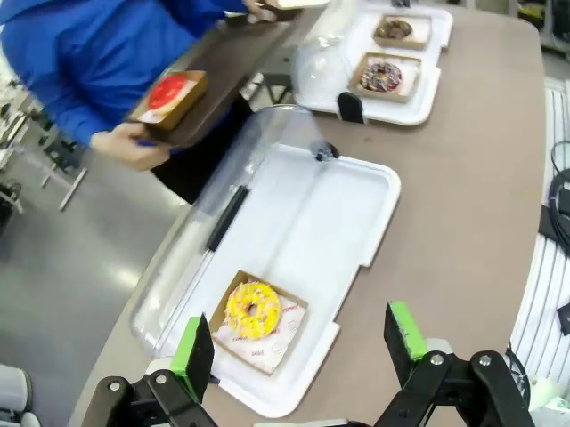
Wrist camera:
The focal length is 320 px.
**Question:** what depth is the dark serving tray seen at <240, 59> at
**Answer:** 56.9 cm

**Question:** Estimate the camera's range to the person seen at <80, 62>.
**Answer:** 53.7 cm

**Question:** Estimate depth: the red donut seen at <168, 90>.
**Answer:** 54.7 cm

**Question:** Give the depth of the table seen at <463, 205> relative to the camera.
**Answer:** 48.3 cm

**Question:** Report the depth value at the point at <54, 174>.
**Answer:** 245.4 cm

